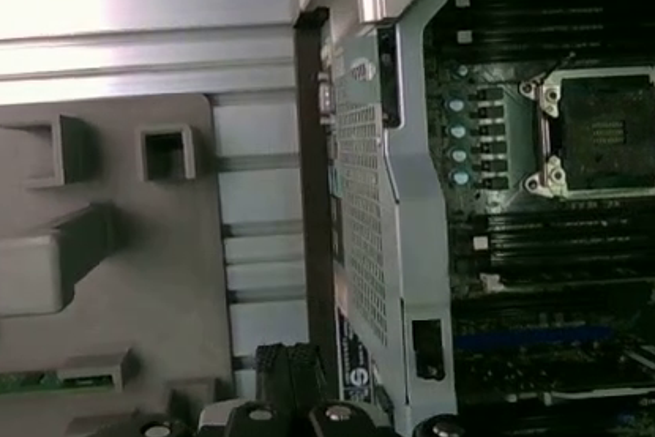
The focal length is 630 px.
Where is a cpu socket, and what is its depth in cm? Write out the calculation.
Location: (606, 145)
Edge pixels: (603, 68), (607, 196)
Size in pixels = sqrt((607 - 603)^2 + (196 - 68)^2) = 128 px
Real size ≈ 7.4 cm
Distance from the camera = focal length * real size / size in pixels = 630 * 7.4 / 128 = 36.4 cm
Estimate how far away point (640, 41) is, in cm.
36.3
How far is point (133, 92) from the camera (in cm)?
37.7
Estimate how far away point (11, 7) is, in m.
0.377
